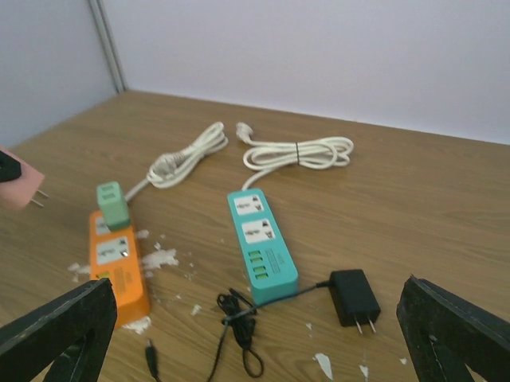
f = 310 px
the plug at (356, 305) span across:
3.8 centimetres
camera range to the plug at (356, 305):
28.9 centimetres
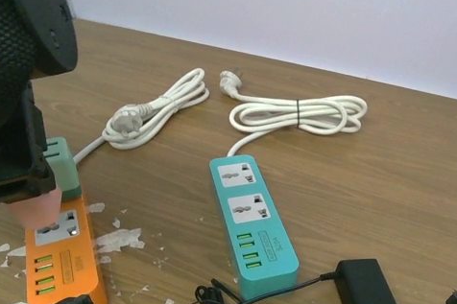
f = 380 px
camera range to the green block at (58, 155):
32.0 centimetres
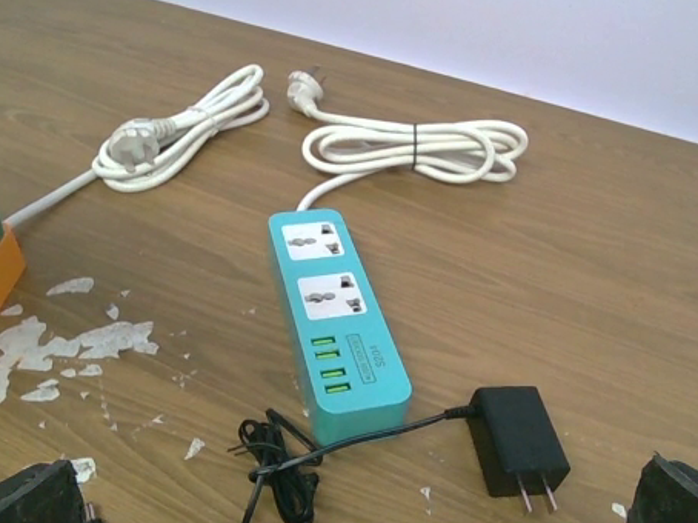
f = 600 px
camera range to the teal power strip at (355, 383):
29.8 centimetres
